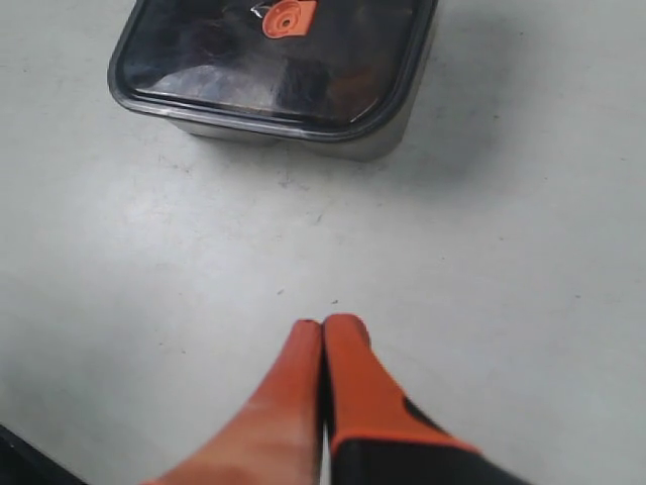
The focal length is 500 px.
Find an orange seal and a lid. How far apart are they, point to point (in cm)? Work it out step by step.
Orange seal: at (288, 19), depth ≈ 30.9 cm
Lid: at (313, 70), depth ≈ 29.2 cm
Gap across the image ≈ 3.9 cm
Depth gap = 30.9 − 29.2 = 1.7 cm
Total distance = √(gap across the image² + depth gap²) = √(3.9² + 1.7²) = 4.3 cm
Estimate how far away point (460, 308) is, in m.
0.292
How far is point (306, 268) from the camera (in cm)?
33.1
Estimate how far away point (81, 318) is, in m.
0.376
